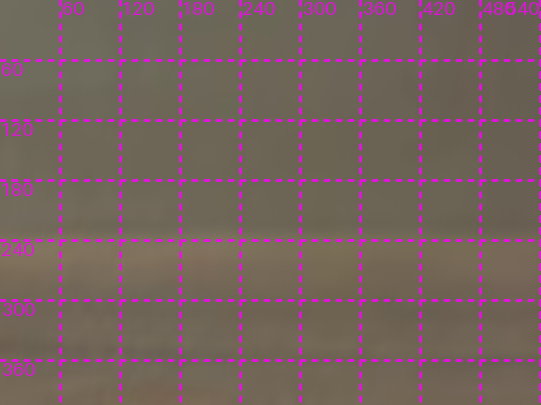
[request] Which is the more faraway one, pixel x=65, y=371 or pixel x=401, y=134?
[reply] pixel x=401, y=134
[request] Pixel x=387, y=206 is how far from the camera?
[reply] 646 millimeters
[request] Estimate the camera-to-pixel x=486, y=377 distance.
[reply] 478 millimeters
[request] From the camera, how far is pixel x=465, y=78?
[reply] 620 millimeters
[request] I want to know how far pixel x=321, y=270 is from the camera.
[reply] 586 millimeters
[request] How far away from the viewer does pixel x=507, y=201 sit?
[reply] 652 millimeters
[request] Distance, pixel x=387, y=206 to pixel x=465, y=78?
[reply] 97 millimeters
